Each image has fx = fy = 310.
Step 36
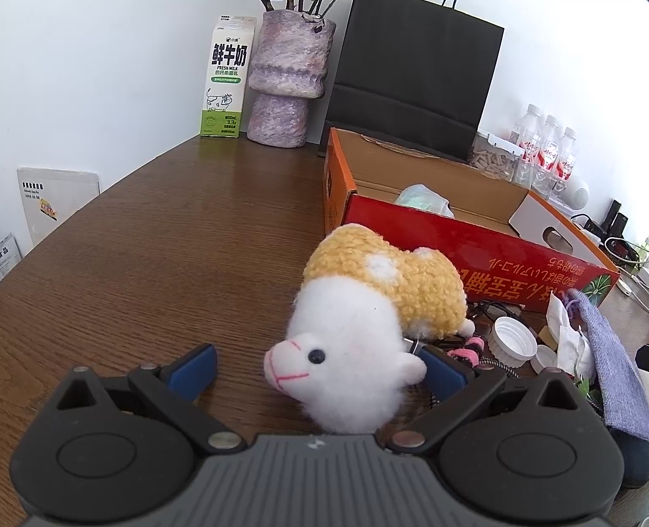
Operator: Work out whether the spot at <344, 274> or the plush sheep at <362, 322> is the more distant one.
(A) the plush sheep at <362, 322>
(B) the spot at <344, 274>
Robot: B
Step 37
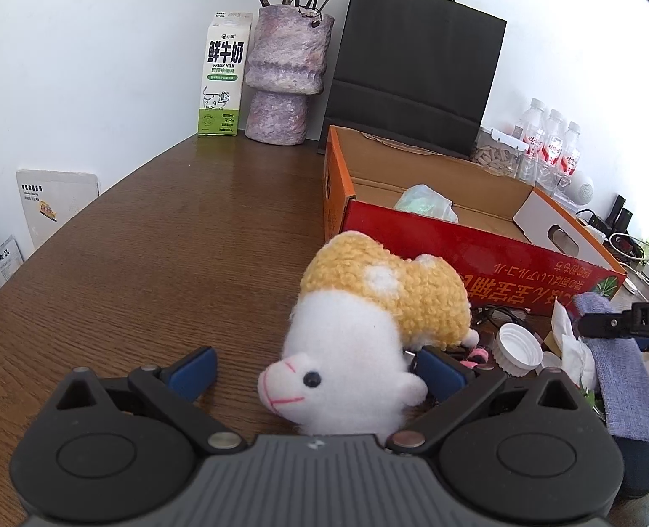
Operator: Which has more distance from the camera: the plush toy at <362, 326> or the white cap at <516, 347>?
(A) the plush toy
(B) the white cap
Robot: B
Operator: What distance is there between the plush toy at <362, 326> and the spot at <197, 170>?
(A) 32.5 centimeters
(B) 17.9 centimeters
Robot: A
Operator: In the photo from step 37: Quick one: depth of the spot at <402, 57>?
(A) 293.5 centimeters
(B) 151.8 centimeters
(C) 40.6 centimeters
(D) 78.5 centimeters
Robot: C
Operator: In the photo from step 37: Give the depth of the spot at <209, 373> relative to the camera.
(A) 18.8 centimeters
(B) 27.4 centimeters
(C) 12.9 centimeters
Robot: C
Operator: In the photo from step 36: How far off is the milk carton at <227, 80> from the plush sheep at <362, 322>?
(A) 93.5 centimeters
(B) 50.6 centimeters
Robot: B
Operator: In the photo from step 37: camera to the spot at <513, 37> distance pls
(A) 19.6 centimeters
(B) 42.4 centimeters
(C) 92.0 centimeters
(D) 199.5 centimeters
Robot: B
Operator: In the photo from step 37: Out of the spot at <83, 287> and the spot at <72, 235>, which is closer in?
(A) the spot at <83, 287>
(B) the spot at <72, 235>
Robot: A
